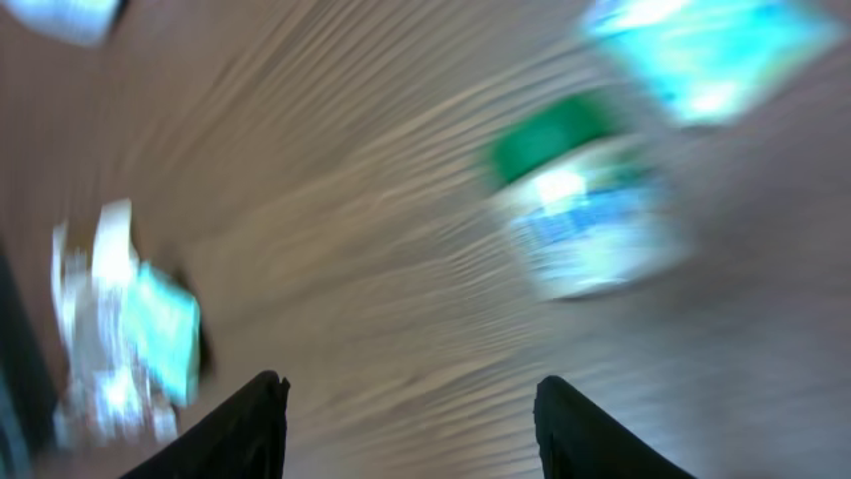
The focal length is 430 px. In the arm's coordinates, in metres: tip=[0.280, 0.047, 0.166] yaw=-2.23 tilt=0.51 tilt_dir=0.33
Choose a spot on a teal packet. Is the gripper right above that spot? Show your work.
Teal packet: pixel (713, 52)
Going straight down, the gripper lands at: (551, 255)
Gap right in the picture ~ 0.070 m
Gap up in the picture ~ 0.106 m
Picture right, in the arm's axes = (cos(yaw), sin(yaw)) = (cos(-2.23), sin(-2.23)) = (-0.612, -0.790)
Picture up, in the arm's axes = (-sin(yaw), cos(yaw)) = (0.790, -0.612)
Move = gap right * picture right + gap up * picture up = 0.070 * (-0.612, -0.790) + 0.106 * (0.790, -0.612) = (0.041, -0.120) m
Goal = tip + move = (0.280, 0.047) + (0.041, -0.120) = (0.321, -0.073) m
Length of the move = sqrt(0.041**2 + (-0.120)**2) = 0.127 m
Lined up (within 0.02 m)? 0.127 >= 0.02, so no
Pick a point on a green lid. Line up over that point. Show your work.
Green lid: pixel (575, 121)
Going straight down, the gripper lands at: (551, 255)
Gap right in the picture ~ 0.008 m
Gap up in the picture ~ 0.076 m
Picture right, in the arm's axes = (cos(yaw), sin(yaw)) = (cos(-2.23), sin(-2.23)) = (-0.612, -0.790)
Picture up, in the arm's axes = (-sin(yaw), cos(yaw)) = (0.790, -0.612)
Move = gap right * picture right + gap up * picture up = 0.008 * (-0.612, -0.790) + 0.076 * (0.790, -0.612) = (0.055, -0.053) m
Goal = tip + move = (0.280, 0.047) + (0.055, -0.053) = (0.335, -0.006) m
Length of the move = sqrt(0.055**2 + (-0.053)**2) = 0.076 m
Lined up before the move (within 0.02 m)? 0.076 >= 0.02, so no
